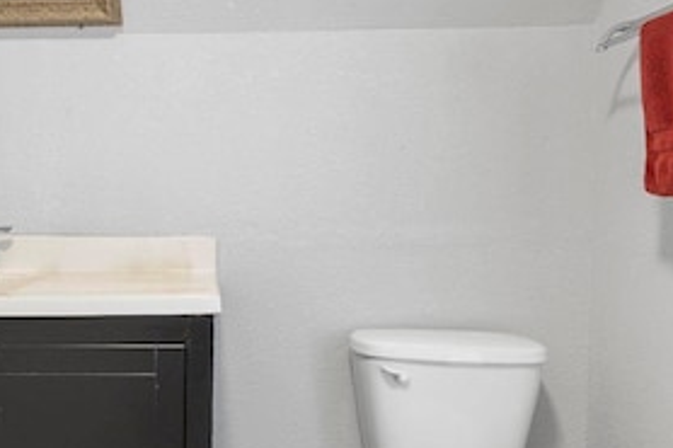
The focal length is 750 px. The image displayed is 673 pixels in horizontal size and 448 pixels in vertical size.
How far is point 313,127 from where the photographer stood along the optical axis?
70.1 inches

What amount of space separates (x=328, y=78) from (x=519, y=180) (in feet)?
1.69

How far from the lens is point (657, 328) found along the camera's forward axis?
1.63 meters

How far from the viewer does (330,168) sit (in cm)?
179

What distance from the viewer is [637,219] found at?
67.3 inches

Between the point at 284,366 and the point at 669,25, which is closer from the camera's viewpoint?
the point at 669,25

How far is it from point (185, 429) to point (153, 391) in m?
0.08

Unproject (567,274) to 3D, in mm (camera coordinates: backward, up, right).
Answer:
(-1886, -121, 533)

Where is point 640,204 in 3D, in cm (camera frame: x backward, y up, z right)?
(-170, 4, 63)

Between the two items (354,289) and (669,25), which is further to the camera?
(354,289)

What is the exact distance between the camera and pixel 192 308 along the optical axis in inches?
47.9

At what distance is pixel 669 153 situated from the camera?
1.42 m

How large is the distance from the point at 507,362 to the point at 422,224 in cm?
39

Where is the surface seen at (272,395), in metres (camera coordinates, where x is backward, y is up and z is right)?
(-1.78, -0.41, -0.16)

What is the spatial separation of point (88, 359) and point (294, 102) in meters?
0.83

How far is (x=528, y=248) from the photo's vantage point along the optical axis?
1869 millimetres

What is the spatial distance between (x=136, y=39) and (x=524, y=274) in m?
1.07

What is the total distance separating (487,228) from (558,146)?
0.84 feet

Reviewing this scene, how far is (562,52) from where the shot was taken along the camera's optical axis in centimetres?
188

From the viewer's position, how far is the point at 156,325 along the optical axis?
1.22m
